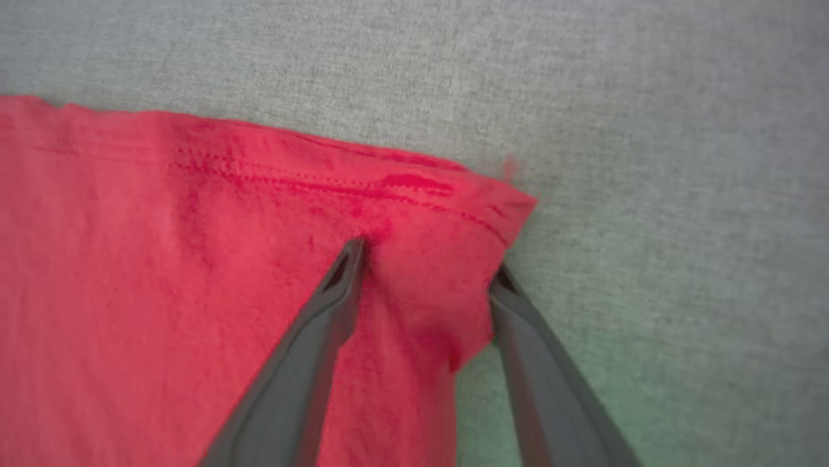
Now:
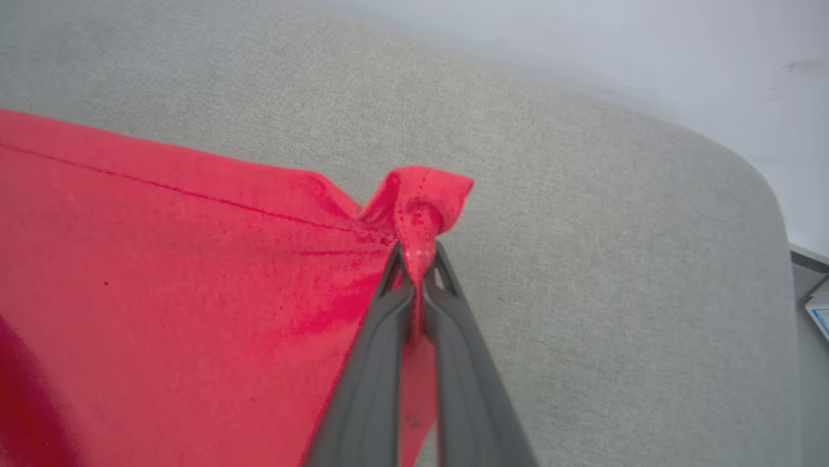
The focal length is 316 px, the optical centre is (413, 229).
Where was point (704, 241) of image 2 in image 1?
out of view
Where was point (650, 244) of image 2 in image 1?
out of view
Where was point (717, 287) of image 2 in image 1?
out of view
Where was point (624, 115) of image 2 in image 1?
out of view
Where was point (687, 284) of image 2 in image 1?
out of view
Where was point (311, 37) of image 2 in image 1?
out of view
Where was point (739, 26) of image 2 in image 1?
out of view
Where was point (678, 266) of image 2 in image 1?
out of view
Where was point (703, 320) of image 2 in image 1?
out of view
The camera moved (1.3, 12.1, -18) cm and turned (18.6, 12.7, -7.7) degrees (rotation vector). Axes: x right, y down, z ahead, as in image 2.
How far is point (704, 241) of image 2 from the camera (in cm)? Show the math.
Match in image 1: out of view, so can't triangulate
Depth by eye ≈ 26.5 cm
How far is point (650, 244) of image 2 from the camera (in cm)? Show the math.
Match in image 1: out of view, so can't triangulate
Depth by eye ≈ 25.5 cm
